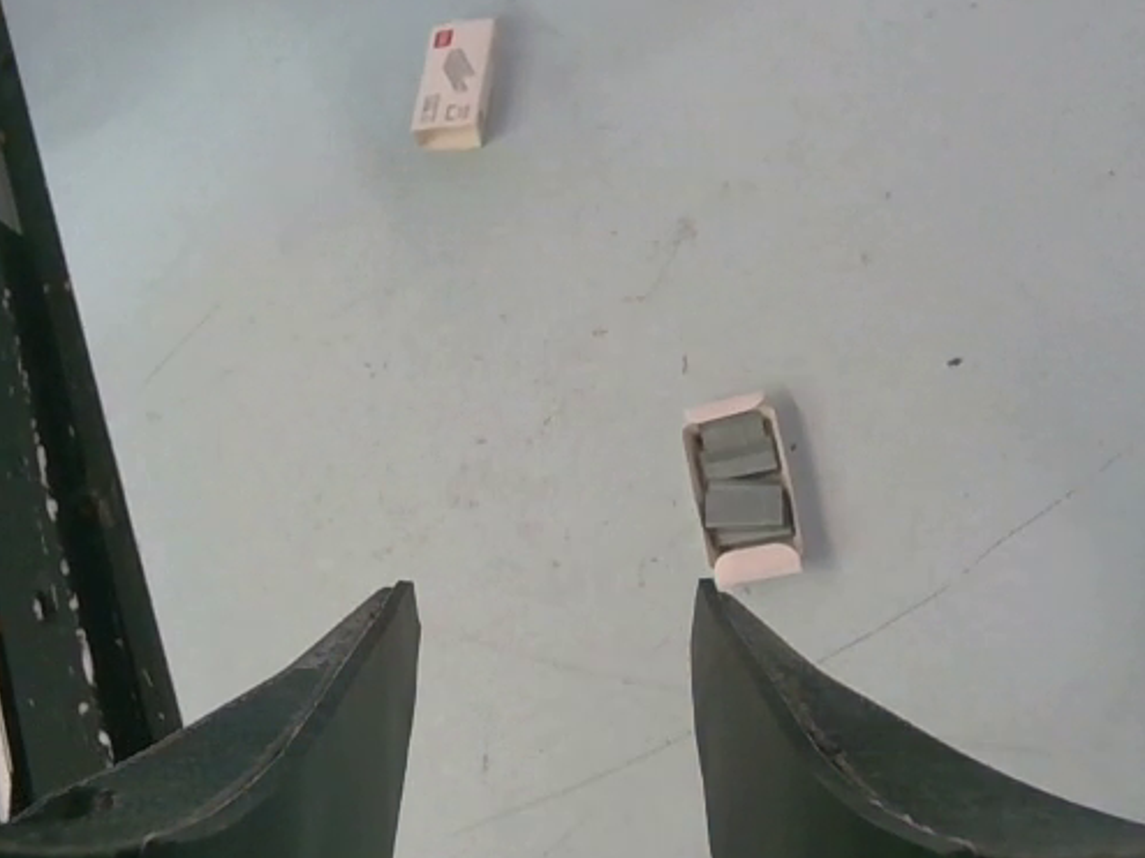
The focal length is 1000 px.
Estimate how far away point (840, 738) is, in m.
0.089
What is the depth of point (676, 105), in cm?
40.8
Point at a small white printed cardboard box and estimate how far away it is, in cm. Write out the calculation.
Position in the image: (454, 93)
Edges: (445, 149), (463, 21)
Size in pixels = √((463 - 445)² + (149 - 21)²) = 129 px
Real size ≈ 5.7 cm
Depth = focal length × real size / size in pixels = 1000 × 5.7 / 129 = 44.2 cm
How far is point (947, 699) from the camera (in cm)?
31.9
